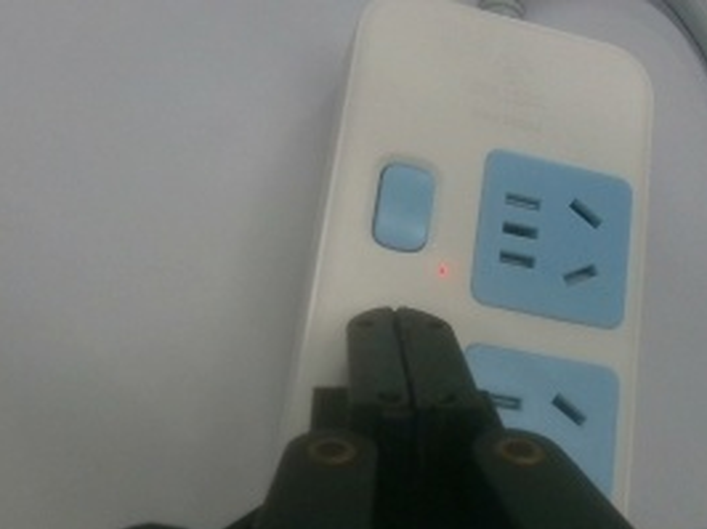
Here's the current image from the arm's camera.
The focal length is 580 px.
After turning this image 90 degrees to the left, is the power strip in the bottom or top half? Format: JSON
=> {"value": "top"}
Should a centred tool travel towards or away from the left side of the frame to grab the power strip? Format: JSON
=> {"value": "away from"}
